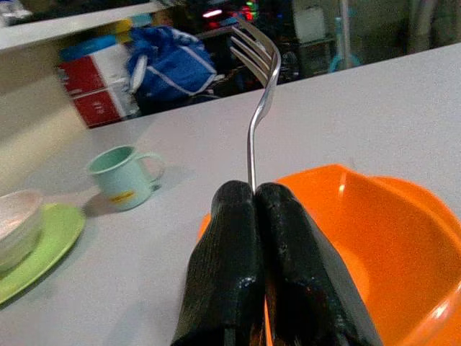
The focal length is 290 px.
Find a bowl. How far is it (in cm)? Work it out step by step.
Pixel: (19, 207)
Edges: (21, 191), (21, 260)
Size in the image = 260 - 191 = 69 px
Physical size: about 10.2 cm
Distance from the camera = focal length * physical size / size in the image = 290 * 10.2 / 69 = 42.9 cm
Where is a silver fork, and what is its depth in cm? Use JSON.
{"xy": [261, 58], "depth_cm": 13.2}
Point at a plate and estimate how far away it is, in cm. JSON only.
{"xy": [63, 220], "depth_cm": 44.7}
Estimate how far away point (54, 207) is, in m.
0.49
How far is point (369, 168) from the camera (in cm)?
36.8
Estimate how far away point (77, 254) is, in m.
0.39
